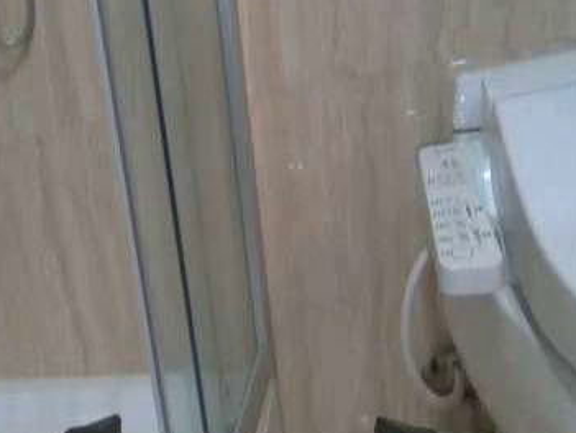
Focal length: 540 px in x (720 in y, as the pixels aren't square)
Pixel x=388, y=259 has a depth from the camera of 100.5cm.
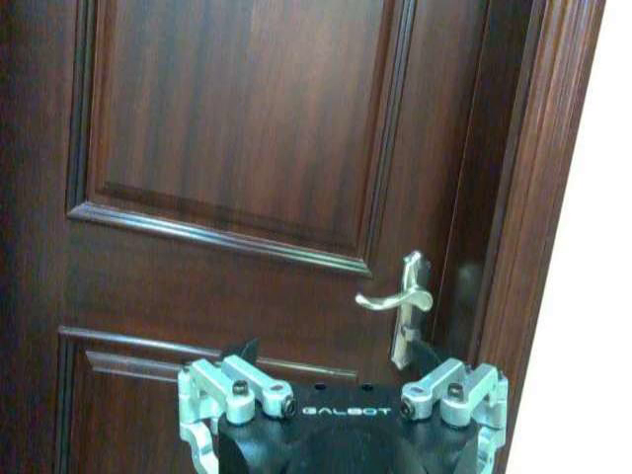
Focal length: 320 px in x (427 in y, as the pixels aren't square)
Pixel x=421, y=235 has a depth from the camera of 50.9cm.
